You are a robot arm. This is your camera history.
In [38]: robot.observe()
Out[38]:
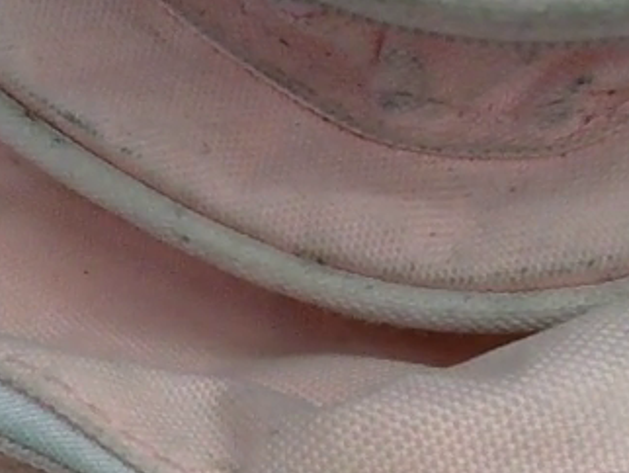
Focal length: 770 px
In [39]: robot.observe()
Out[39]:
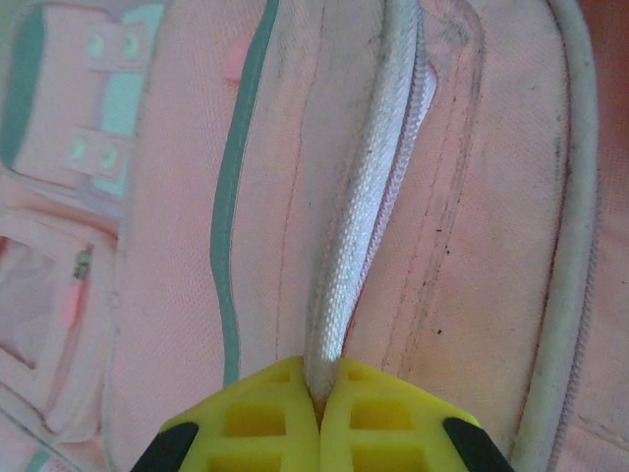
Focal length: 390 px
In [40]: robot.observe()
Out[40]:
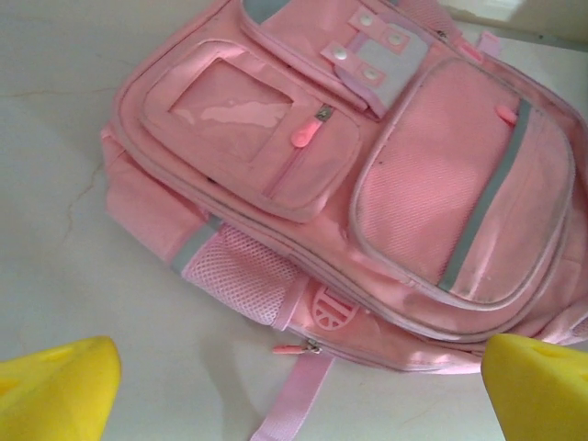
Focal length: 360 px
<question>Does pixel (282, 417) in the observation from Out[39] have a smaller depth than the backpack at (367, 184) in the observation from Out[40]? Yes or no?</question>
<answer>yes</answer>
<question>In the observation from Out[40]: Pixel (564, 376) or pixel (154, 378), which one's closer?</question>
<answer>pixel (564, 376)</answer>
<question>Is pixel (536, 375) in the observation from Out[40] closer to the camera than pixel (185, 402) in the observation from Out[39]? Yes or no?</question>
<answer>yes</answer>
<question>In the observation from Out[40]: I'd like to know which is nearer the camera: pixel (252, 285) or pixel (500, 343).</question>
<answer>pixel (500, 343)</answer>
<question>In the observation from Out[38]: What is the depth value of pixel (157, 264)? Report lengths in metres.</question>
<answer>0.118</answer>
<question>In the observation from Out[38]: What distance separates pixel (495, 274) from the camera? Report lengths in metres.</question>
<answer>0.109</answer>
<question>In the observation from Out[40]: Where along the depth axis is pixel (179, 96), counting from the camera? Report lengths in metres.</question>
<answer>0.287</answer>
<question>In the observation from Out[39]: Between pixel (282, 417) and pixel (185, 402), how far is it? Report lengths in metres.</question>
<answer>0.112</answer>
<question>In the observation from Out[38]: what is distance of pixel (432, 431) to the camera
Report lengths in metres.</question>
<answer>0.081</answer>
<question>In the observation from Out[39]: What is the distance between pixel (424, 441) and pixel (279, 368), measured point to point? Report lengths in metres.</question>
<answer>0.036</answer>
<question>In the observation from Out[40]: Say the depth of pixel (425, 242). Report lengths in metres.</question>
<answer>0.265</answer>
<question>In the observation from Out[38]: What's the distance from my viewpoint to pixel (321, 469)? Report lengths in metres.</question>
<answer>0.079</answer>
